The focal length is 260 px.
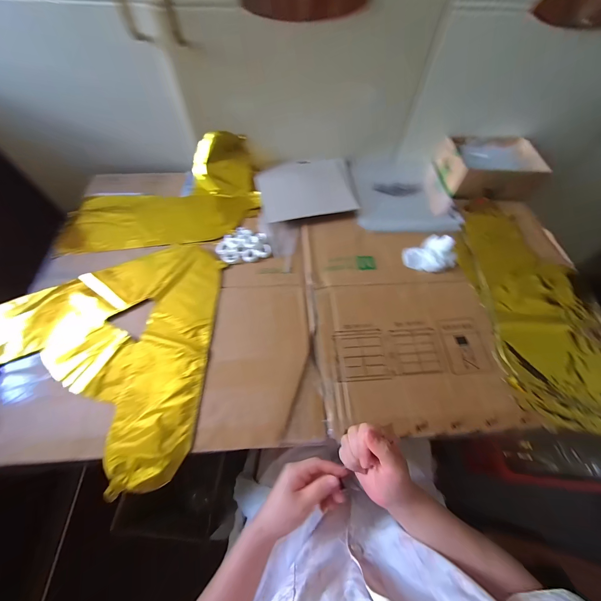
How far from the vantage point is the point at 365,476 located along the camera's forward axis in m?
0.322

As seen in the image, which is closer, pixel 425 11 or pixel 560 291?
pixel 425 11

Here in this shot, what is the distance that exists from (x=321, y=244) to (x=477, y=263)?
299 mm

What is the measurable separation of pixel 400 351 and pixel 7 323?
2.133ft

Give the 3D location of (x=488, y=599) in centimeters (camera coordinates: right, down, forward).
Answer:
(17.0, 27.0, 23.6)

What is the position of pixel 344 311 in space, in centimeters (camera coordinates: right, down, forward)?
(7.7, 1.9, 45.3)

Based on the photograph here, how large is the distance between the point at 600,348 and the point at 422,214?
1.251ft

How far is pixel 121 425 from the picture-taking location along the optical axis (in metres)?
0.355

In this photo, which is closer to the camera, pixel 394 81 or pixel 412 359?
pixel 412 359

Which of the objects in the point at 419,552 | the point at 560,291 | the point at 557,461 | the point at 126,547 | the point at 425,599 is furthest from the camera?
the point at 126,547

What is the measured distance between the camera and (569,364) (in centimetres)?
42.2

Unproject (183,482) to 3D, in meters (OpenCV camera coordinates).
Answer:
(-0.354, 0.552, 0.790)

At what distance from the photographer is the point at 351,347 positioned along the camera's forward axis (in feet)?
1.384

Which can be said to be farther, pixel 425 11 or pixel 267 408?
pixel 425 11

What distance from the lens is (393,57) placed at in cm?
49.8

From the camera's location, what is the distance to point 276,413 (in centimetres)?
37.2

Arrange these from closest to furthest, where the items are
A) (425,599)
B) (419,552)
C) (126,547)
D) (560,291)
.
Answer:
(425,599), (419,552), (560,291), (126,547)

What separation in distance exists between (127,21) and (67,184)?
0.455m

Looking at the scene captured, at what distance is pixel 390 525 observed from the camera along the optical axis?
1.133 feet

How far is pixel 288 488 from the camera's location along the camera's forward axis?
330mm

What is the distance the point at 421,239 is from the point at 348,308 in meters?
0.221

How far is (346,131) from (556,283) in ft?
1.759

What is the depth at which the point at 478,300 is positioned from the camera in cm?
47.0
